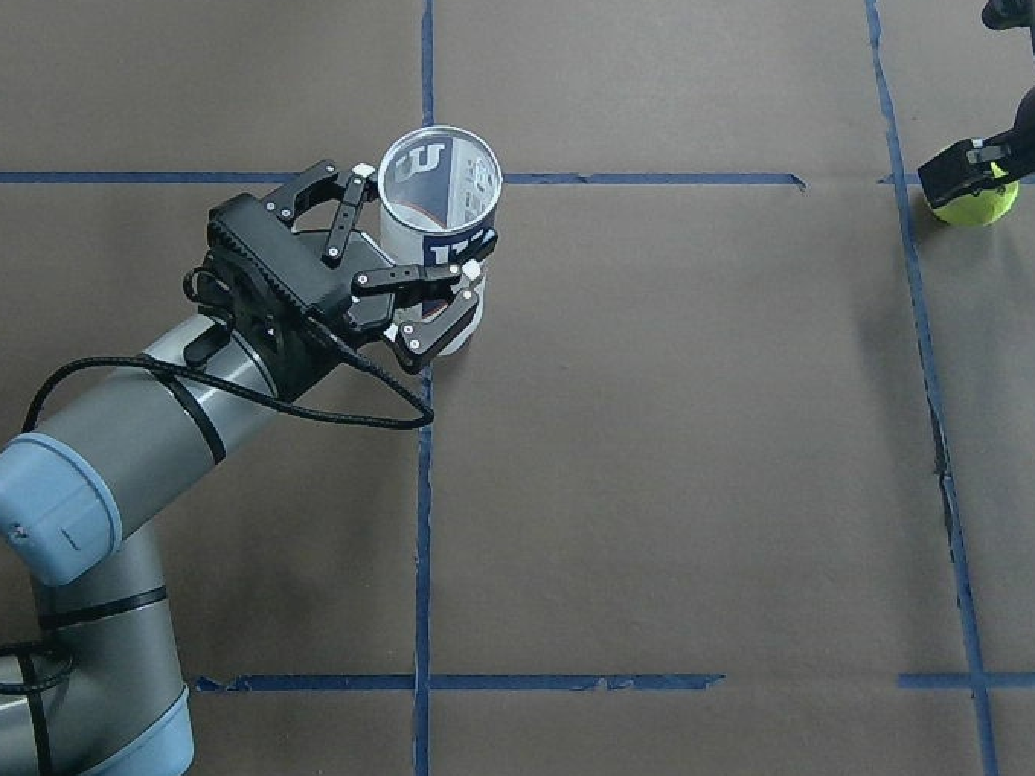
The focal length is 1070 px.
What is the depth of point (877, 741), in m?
0.744
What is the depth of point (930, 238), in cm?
88.4
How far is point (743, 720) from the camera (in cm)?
75.1
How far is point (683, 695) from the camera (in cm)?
75.7
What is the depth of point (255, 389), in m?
0.581
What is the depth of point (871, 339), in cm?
85.4
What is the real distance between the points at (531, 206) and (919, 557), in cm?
40.1
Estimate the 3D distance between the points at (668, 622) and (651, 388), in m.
0.176
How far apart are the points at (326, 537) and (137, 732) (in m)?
0.217
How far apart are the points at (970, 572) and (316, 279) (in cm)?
55.5
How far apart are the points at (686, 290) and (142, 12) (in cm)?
53.6
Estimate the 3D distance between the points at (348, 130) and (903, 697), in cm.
61.2
